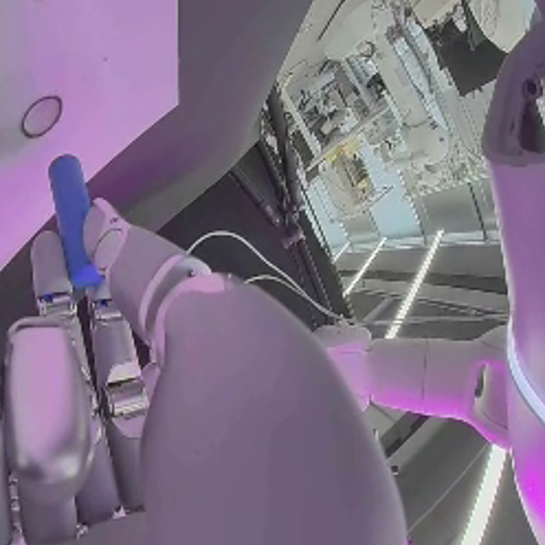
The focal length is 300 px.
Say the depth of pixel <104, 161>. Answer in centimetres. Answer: 20 centimetres
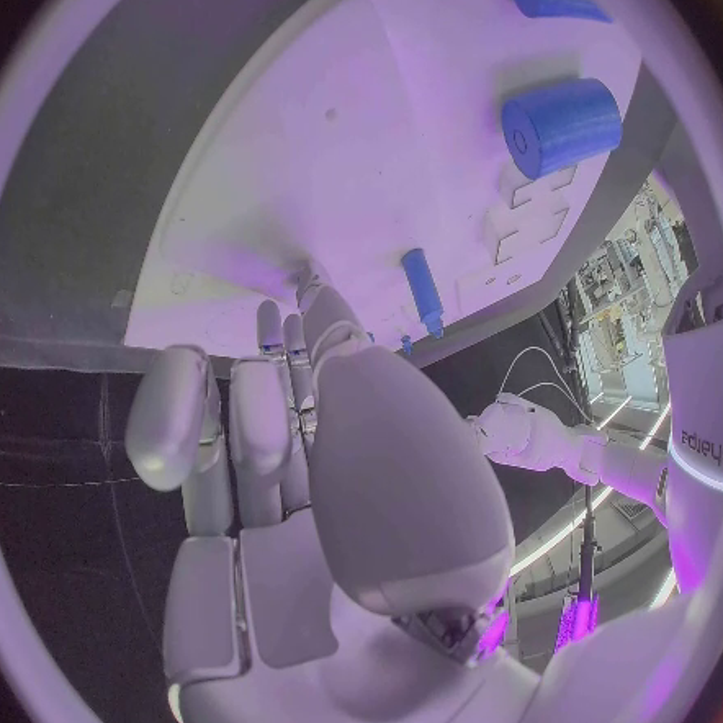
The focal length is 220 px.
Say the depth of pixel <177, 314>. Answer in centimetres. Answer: 13 centimetres
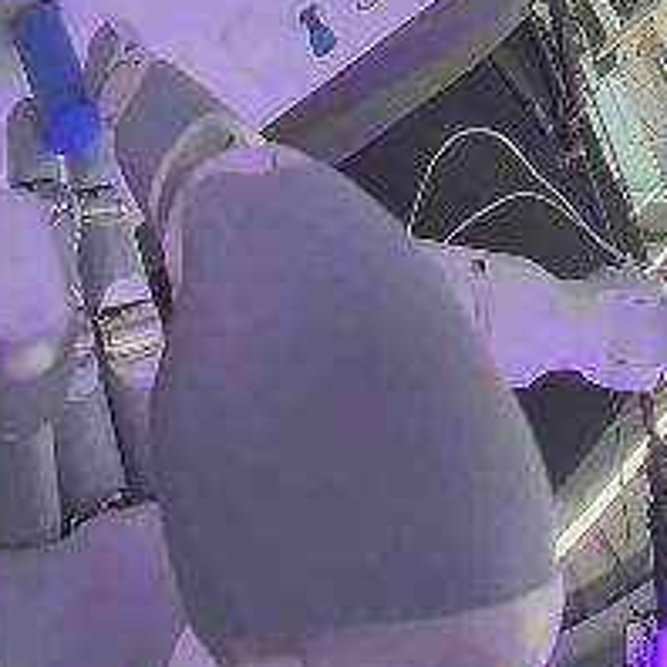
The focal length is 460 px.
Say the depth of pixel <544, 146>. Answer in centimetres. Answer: 76 centimetres
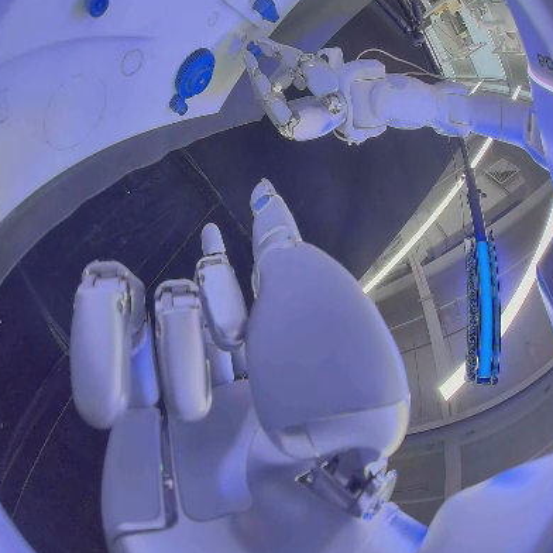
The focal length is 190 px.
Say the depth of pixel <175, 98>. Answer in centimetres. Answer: 19 centimetres
